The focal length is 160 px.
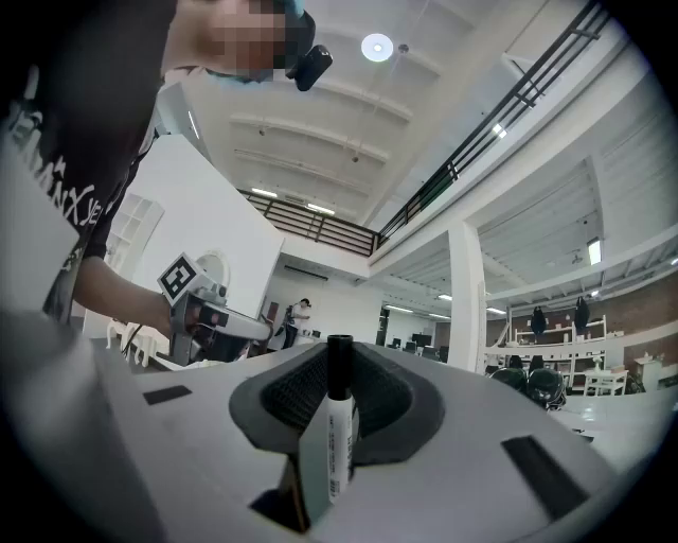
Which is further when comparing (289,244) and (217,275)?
(289,244)

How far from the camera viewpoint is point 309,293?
441.5 cm

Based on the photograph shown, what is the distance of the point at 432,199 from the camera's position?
2.260m

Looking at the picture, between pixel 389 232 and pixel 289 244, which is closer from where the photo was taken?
pixel 289 244

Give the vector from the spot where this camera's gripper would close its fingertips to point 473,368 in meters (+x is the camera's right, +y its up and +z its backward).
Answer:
(1.062, -0.736, -0.823)

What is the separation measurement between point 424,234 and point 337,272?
213.1 centimetres

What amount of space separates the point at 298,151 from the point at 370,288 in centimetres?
518.9

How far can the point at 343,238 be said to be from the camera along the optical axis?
3909mm

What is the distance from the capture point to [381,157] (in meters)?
4.198

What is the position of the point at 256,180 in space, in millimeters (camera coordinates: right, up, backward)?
(-3703, 3942, -6188)

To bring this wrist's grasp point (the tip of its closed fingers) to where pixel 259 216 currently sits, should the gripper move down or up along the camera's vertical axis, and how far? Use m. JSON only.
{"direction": "up", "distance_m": 0.719}

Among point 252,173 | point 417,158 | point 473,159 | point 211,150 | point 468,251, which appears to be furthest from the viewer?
point 252,173

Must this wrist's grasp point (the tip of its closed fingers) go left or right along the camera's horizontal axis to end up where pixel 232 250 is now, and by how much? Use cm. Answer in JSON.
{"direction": "left", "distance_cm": 124.7}

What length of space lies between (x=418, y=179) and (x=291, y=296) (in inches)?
200.59

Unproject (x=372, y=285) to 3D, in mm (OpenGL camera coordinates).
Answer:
(1014, -524, -4906)

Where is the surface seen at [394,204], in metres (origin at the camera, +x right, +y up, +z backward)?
(1.961, 2.317, -5.344)

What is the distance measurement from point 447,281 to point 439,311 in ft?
8.820

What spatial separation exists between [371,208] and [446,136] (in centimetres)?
307.2

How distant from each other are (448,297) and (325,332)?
10.466ft

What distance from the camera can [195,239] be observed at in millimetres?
1564

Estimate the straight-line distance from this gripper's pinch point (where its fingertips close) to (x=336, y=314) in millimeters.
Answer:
4477

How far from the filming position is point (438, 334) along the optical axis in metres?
5.552

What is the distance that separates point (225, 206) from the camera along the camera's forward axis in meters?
1.785

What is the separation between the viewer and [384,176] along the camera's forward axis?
449.3 centimetres

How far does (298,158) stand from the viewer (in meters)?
4.917

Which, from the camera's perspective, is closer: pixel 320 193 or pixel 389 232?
pixel 389 232

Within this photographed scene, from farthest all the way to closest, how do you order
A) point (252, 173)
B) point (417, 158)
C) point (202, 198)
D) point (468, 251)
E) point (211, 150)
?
point (252, 173) > point (211, 150) > point (417, 158) > point (202, 198) > point (468, 251)
